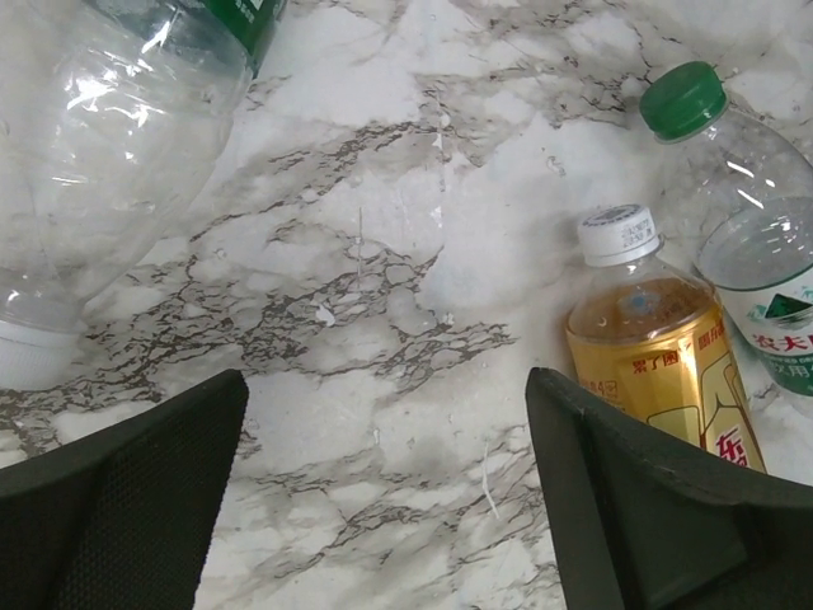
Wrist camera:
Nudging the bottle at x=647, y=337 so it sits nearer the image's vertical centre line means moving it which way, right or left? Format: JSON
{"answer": "left"}
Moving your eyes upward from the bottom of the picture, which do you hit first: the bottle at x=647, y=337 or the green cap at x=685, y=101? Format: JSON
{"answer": "the bottle"}
